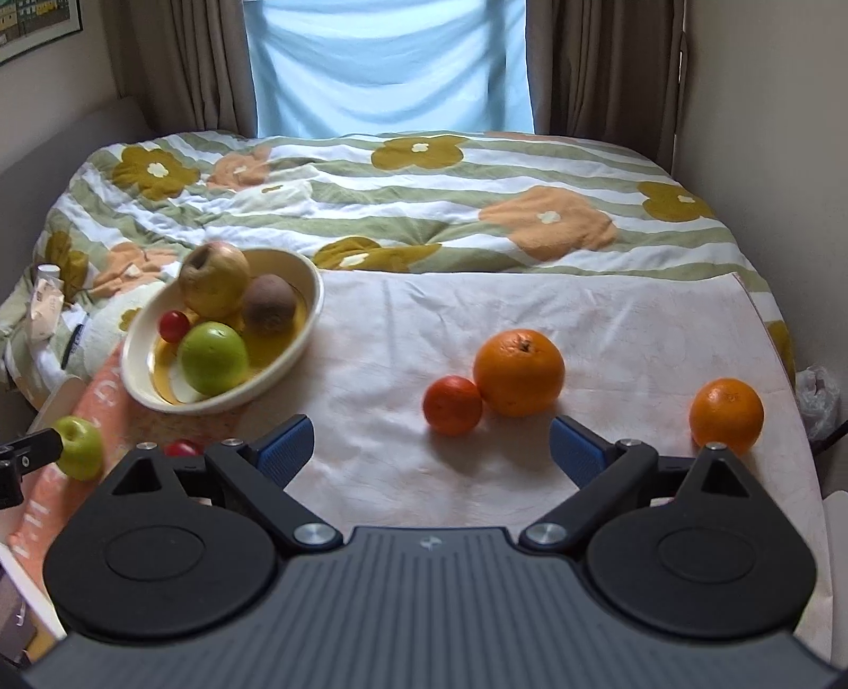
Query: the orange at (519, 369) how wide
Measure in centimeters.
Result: Around 5.7 centimeters
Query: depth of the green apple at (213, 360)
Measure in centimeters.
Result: Around 24.8 centimeters
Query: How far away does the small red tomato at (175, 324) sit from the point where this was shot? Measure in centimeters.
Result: Around 31.0 centimeters
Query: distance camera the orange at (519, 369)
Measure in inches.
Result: Around 9.3 inches
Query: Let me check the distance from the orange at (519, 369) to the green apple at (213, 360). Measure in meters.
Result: Around 0.207 meters
